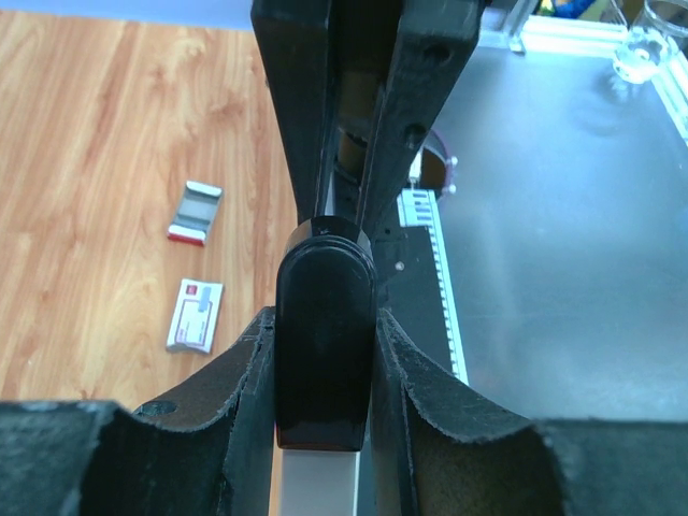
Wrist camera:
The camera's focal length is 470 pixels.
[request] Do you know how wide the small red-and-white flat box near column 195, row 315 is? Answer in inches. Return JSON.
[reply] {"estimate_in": 1.6}
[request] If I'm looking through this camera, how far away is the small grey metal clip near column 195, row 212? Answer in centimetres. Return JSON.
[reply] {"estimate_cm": 48.4}
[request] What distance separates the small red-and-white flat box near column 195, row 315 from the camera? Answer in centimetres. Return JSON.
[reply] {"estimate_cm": 42.3}
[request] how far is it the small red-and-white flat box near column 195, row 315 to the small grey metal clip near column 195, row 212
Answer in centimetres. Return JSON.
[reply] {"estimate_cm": 11.9}
